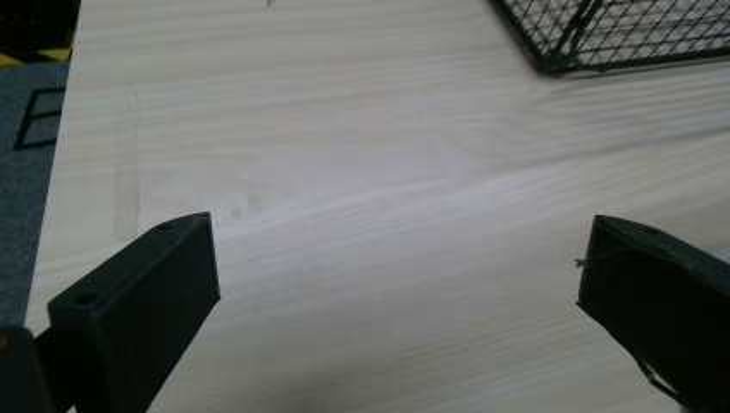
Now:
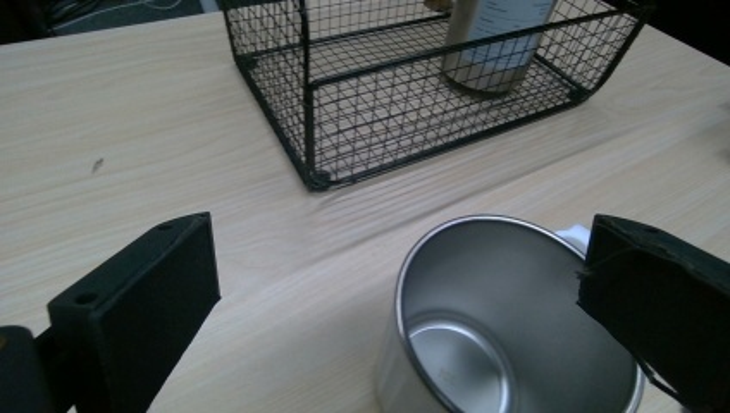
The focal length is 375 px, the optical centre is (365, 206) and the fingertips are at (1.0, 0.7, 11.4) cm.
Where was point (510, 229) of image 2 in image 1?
out of view
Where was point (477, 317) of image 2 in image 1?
out of view
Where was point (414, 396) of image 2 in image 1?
out of view
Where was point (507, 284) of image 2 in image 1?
out of view
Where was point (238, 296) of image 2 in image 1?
[456, 182]
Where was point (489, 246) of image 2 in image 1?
out of view
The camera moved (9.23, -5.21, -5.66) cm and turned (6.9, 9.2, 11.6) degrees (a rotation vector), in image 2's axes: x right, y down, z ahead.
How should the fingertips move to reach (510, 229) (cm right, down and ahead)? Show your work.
In image 1: out of view, so can't triangulate
Estimated depth ~ 16.0 cm
Right of the camera = (x - centre x) * depth / focal length = (510 - 365) * 16.0 / 375 = 6.2 cm
Down from the camera = (y - centre y) * depth / focal length = (229 - 206) * 16.0 / 375 = 1.0 cm
From the fingertips = (right, down, depth) - fingertips = (6.2, 1.0, 16.0) - (1.0, 0.7, 11.4) = (5.2, 0.3, 4.6) cm
Is that point where the fingertips would close? no
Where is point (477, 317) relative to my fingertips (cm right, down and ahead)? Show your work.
In image 1: out of view, so can't triangulate
Estimated depth ~ 21.4 cm
Right of the camera = (x - centre x) * depth / focal length = (477 - 365) * 21.4 / 375 = 6.4 cm
Down from the camera = (y - centre y) * depth / focal length = (317 - 206) * 21.4 / 375 = 6.3 cm
From the fingertips = (right, down, depth) - fingertips = (6.4, 6.3, 21.4) - (1.0, 0.7, 11.4) = (5.4, 5.6, 10.0) cm
Is that point where the fingertips would close? no
